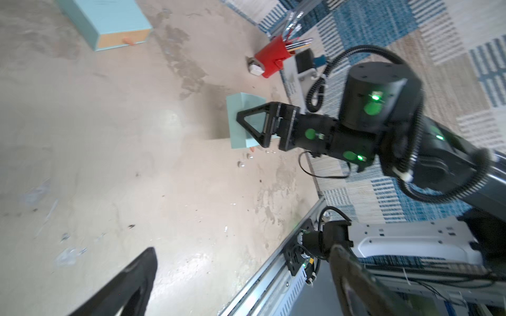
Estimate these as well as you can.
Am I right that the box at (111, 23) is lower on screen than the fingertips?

no

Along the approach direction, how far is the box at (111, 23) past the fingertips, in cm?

22.8

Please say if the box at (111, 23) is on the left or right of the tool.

left

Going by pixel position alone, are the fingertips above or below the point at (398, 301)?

above

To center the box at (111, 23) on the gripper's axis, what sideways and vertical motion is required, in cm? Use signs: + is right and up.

[-18.1, 12.7]

